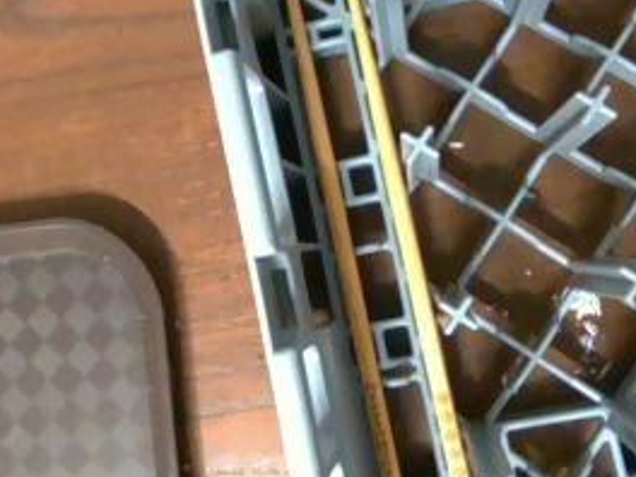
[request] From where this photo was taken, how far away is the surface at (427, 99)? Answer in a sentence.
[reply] The range from the camera to the surface at (427, 99) is 327 mm.
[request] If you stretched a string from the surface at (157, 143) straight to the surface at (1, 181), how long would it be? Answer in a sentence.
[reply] Going straight from the surface at (157, 143) to the surface at (1, 181) covers 79 mm.
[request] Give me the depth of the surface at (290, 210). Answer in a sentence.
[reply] The camera is separated from the surface at (290, 210) by 268 mm.
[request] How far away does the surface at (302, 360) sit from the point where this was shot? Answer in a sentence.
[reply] The range from the camera to the surface at (302, 360) is 244 mm.
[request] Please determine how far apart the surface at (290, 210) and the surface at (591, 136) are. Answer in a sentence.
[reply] Measured in 3D, the distance from the surface at (290, 210) to the surface at (591, 136) is 133 mm.
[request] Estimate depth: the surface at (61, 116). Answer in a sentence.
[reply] Judging by eye, the surface at (61, 116) is 355 mm from the camera.
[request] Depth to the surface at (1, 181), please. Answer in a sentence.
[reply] The estimated depth of the surface at (1, 181) from the camera is 358 mm.
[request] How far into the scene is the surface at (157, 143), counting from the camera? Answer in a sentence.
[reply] Along the camera's viewing axis, the surface at (157, 143) is 348 mm out.
